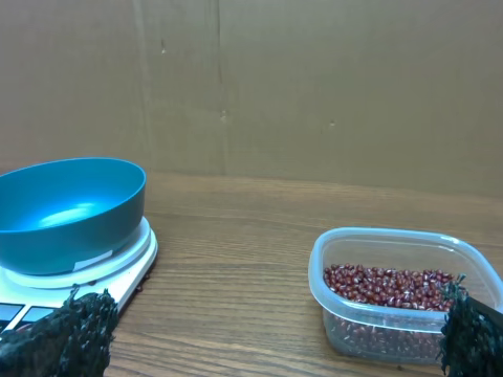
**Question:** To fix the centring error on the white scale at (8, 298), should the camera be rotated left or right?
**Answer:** left

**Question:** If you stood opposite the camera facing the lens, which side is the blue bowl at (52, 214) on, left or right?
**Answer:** right

